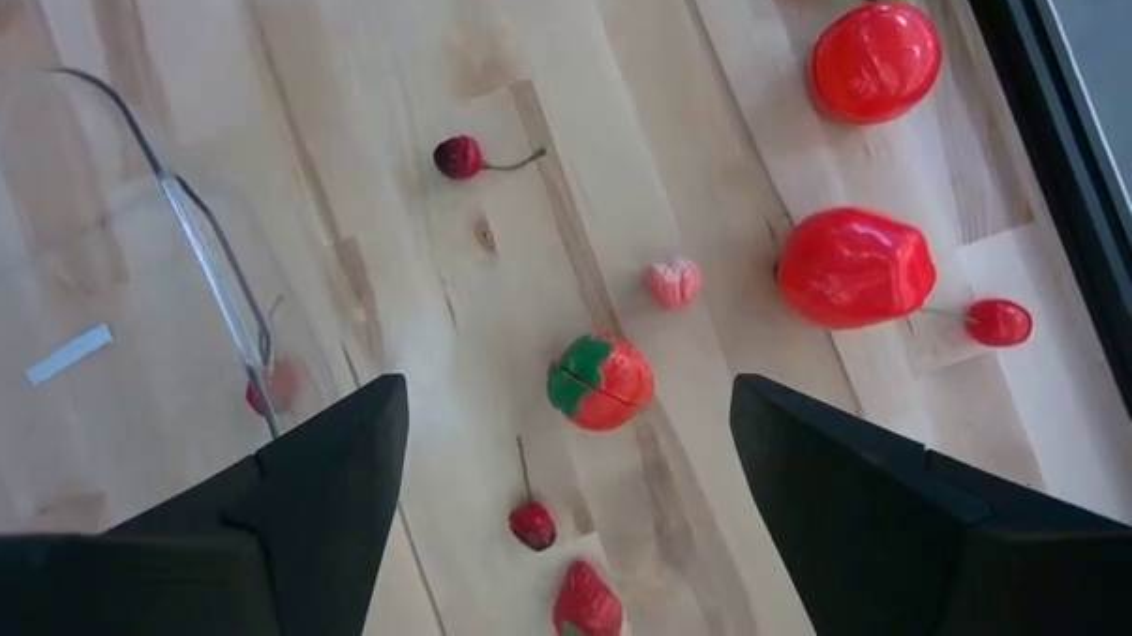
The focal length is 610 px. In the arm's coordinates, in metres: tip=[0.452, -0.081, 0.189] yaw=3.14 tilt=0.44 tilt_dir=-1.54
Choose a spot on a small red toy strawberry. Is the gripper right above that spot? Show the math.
Small red toy strawberry: at (588, 608)
Where the gripper would land: (557, 366)
Error right in the picture: about 0.014 m
Error up in the picture: about -0.109 m
Picture right, in the arm's axes = (cos(yaw), sin(yaw)) = (cos(3.14), sin(3.14)) = (-1.000, 0.002)
Picture up, in the arm's axes = (-sin(yaw), cos(yaw)) = (-0.002, -1.000)
Move = error right * picture right + error up * picture up = 0.014 * (-1.000, 0.002) + (-0.109) * (-0.002, -1.000) = (-0.014, 0.109) m
New position = tip + move = (0.452, -0.081) + (-0.014, 0.109) = (0.438, 0.028) m
Length of the move = sqrt((-0.014)^2 + 0.109^2) = 0.110 m
Lined up (within 0.02 m)? 0.110 >= 0.02, so no
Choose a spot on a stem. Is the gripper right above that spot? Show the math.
Stem: at (541, 151)
Where the gripper would land: (557, 366)
Error right in the picture: about -0.007 m
Error up in the picture: about 0.106 m
Picture right, in the arm's axes = (cos(yaw), sin(yaw)) = (cos(3.14), sin(3.14)) = (-1.000, 0.002)
Picture up, in the arm's axes = (-sin(yaw), cos(yaw)) = (-0.002, -1.000)
Move = error right * picture right + error up * picture up = -0.007 * (-1.000, 0.002) + 0.106 * (-0.002, -1.000) = (0.007, -0.106) m
New position = tip + move = (0.452, -0.081) + (0.007, -0.106) = (0.459, -0.187) m
Length of the move = sqrt(0.007^2 + (-0.106)^2) = 0.106 m
Lined up (within 0.02 m)? 0.106 >= 0.02, so no
